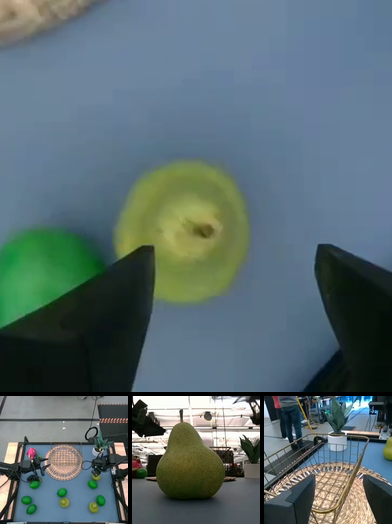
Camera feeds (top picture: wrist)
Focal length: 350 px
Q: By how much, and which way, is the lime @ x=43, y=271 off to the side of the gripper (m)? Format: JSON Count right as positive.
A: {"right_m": -0.092}
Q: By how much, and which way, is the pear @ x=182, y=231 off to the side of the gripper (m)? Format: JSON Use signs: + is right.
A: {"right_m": -0.022}
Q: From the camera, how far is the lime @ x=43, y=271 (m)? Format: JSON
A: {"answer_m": 0.180}
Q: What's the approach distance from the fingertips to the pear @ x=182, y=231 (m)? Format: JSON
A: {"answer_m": 0.099}
